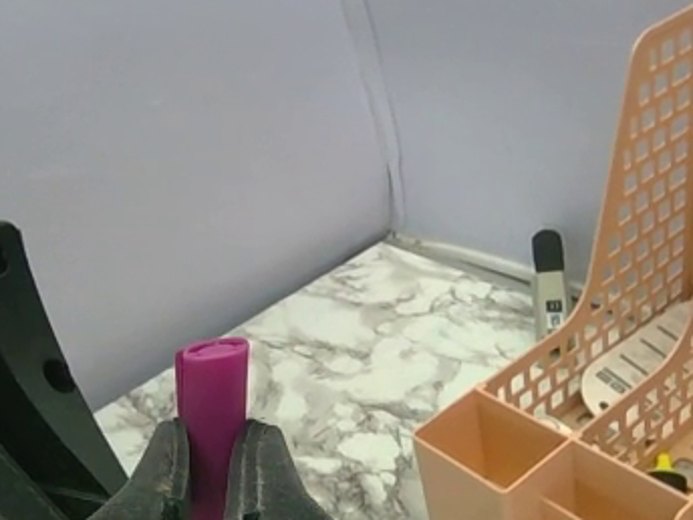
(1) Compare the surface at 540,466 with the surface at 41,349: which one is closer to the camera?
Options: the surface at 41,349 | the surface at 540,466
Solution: the surface at 41,349
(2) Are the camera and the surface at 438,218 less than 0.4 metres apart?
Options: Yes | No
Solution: No
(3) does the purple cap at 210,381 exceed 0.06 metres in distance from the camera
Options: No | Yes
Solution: Yes
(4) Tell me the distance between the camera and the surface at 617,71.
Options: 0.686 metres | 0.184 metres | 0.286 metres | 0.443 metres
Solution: 0.686 metres
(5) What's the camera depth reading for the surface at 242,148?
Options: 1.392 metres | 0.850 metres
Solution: 0.850 metres
